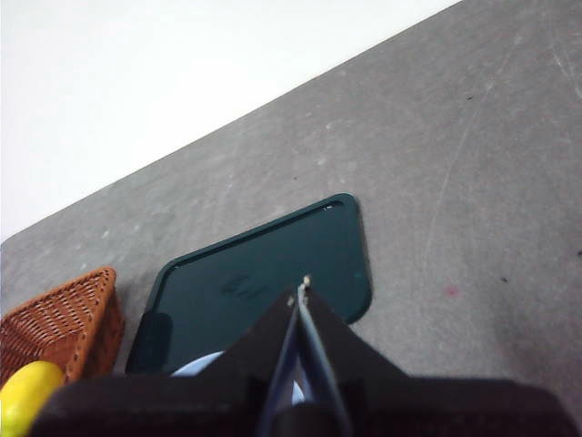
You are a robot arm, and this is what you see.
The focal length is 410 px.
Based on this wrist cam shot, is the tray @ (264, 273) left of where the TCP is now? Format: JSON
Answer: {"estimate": true}
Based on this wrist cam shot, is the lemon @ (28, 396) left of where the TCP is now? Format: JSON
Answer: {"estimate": true}
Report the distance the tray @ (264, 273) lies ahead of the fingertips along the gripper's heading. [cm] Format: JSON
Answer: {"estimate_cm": 26.4}
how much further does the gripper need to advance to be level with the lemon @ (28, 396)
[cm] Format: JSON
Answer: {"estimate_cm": 18.8}
